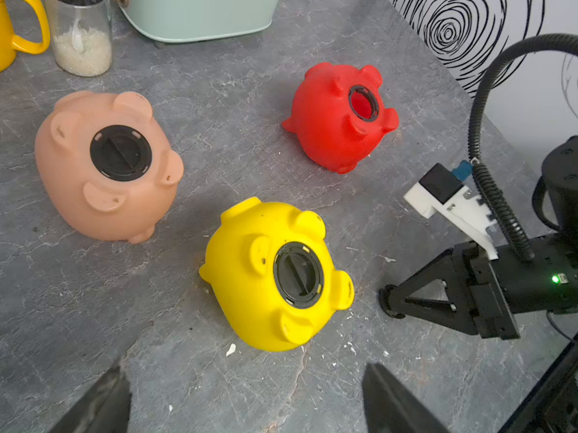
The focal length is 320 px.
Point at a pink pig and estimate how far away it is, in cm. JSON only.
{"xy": [70, 188], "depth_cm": 23.1}
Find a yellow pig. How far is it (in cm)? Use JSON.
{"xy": [236, 287], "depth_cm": 23.7}
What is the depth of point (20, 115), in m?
0.337
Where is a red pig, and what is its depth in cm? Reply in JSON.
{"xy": [325, 127], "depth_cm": 36.2}
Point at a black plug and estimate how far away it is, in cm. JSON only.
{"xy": [120, 153], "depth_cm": 24.6}
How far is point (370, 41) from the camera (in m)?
0.623
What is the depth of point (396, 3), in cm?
78.3
